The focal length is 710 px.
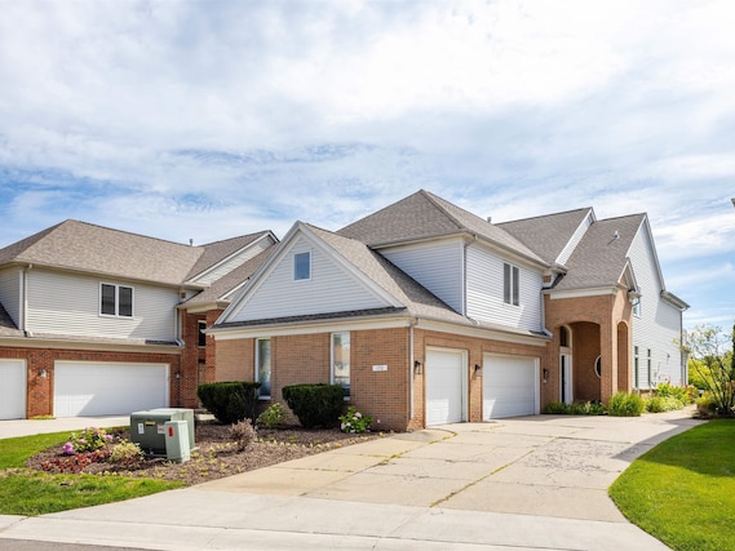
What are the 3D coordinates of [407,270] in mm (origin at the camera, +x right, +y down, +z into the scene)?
(1328, -170, 23526)

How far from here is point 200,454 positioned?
50.1 feet

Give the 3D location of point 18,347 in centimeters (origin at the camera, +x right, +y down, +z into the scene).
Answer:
(-1282, 266, 2639)

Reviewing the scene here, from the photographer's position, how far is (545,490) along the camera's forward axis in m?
11.1

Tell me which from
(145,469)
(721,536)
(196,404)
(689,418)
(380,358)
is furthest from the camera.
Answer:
(196,404)

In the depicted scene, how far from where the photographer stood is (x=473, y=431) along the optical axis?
18778 mm

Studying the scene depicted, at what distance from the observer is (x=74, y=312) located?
28.5m

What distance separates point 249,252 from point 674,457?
25.6 meters

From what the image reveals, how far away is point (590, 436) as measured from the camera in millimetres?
17491

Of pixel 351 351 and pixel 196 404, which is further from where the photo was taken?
pixel 196 404

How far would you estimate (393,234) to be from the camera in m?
24.2

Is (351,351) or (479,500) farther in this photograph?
(351,351)

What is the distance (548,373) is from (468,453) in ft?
42.7

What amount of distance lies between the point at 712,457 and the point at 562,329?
51.4 feet

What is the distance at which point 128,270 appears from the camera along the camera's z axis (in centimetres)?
3065

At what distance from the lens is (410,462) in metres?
14.0

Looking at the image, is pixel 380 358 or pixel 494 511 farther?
pixel 380 358

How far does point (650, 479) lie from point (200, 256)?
94.1 feet

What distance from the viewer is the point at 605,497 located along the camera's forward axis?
34.4 ft

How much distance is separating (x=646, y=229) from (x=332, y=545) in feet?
92.9

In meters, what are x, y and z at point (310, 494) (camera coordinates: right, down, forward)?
(-0.88, 3.42, 11.09)

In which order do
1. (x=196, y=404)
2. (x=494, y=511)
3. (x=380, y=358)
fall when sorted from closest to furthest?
(x=494, y=511)
(x=380, y=358)
(x=196, y=404)

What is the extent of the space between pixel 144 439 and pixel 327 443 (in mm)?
4246
